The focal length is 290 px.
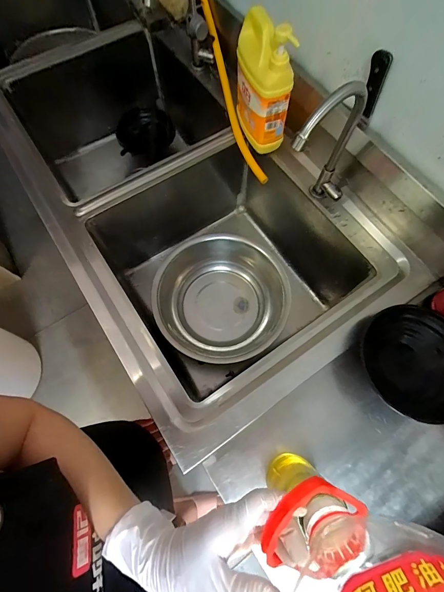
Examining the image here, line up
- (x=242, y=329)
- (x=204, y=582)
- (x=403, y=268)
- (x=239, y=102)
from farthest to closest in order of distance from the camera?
(x=242, y=329)
(x=239, y=102)
(x=403, y=268)
(x=204, y=582)

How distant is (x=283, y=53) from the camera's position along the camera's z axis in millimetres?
506

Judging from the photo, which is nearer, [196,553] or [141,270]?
[196,553]

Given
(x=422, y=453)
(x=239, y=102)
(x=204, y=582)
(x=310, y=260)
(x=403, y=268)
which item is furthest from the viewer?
(x=310, y=260)

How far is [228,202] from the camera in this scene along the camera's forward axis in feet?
3.025

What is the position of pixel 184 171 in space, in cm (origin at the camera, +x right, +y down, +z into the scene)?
(-9.0, -30.3, 70.5)

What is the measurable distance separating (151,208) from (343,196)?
1.508 ft

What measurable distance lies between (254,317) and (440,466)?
1.628ft

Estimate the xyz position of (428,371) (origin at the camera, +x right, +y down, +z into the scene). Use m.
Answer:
(0.359, 0.131, 0.506)

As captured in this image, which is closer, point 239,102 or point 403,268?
point 403,268

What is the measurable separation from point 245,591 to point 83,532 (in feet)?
0.488

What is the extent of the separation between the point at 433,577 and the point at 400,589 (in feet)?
0.066

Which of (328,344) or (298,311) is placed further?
(298,311)

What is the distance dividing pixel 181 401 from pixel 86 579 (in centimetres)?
26.7

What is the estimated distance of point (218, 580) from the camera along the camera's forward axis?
0.230m

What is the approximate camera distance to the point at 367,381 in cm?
56.1

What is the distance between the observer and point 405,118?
0.514 metres

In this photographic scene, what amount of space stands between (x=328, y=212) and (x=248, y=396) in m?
0.436

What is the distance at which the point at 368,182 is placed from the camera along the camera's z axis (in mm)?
648

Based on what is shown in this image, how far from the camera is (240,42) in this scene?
572 mm

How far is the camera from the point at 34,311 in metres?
1.371

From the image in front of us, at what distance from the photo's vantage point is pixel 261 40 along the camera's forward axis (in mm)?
520

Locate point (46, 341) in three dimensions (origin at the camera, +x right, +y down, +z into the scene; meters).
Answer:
(-0.793, 0.208, 1.316)
